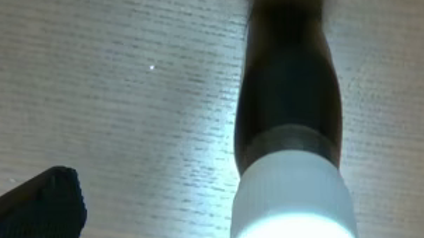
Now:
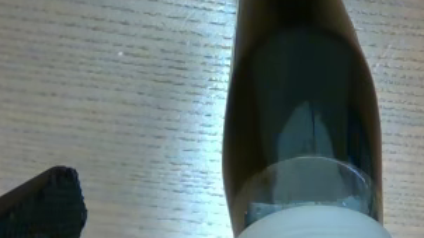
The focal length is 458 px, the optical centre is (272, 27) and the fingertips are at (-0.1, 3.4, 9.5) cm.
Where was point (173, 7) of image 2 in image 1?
[196, 32]
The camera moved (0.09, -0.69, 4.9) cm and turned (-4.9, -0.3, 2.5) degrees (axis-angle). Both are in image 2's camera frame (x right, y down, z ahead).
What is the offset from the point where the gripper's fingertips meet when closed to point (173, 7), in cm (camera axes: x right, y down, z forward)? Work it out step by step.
Match in image 1: (196, 32)
Lens distortion: small
Without the rotation = (196, 32) rotated by (4.9, 0.3, -2.5) degrees = (198, -4)
Disparity in x = 198 - 173 = 25 px
Pixels from centre = 198 - 272 = -74 px
Depth = (focal length · move right - pixels from centre · move ahead) / disparity = (458 · 0.09 - (-74) · 4.9) / 25 = (41.22 - (-362.6)) / 25 = 403.82 / 25 = 16.2 cm
Right of the camera = (x - centre x) · depth / focal length = (173 - 272) · 16.2 / 458 = -3.5 cm
Down from the camera = (y - centre y) · depth / focal length = (7 - 27) · 16.2 / 458 = -0.7 cm
Offset = (right, down, depth) - fingertips = (-3.5, -0.7, 16.2) - (-0.1, 3.4, 9.5) = (-3.4, -4.1, 6.7) cm
Between the fingers? no
